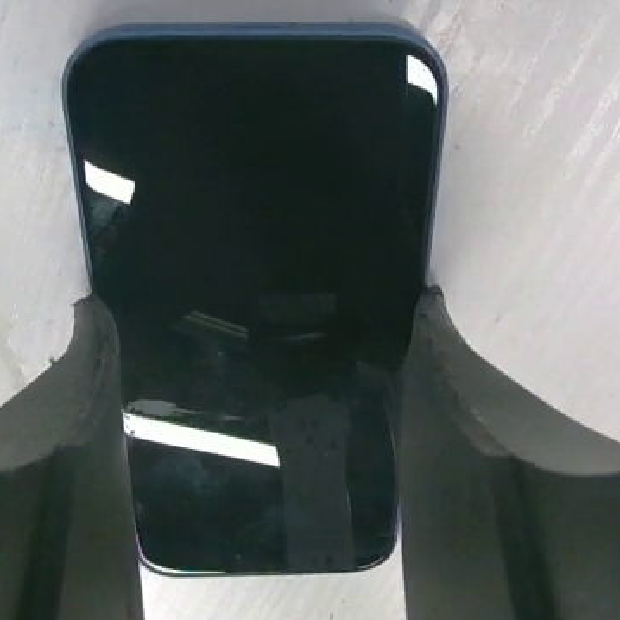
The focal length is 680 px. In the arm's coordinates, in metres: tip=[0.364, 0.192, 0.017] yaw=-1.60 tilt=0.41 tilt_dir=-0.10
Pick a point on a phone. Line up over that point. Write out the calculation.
Phone: pixel (253, 171)
Where the gripper would land: (282, 309)
Offset right in the picture ~ -0.005 m
Offset up in the picture ~ 0.036 m
Picture right, in the arm's axes = (cos(yaw), sin(yaw)) = (cos(-1.60), sin(-1.60)) = (-0.029, -1.000)
Picture up, in the arm's axes = (-sin(yaw), cos(yaw)) = (1.000, -0.029)
Move = offset right * picture right + offset up * picture up = -0.005 * (-0.029, -1.000) + 0.036 * (1.000, -0.029) = (0.036, 0.004) m
New position = tip + move = (0.364, 0.192) + (0.036, 0.004) = (0.400, 0.196) m
Distance to move = sqrt(0.036**2 + 0.004**2) = 0.036 m
Lined up already (within 0.02 m)? 0.036 >= 0.02, so no
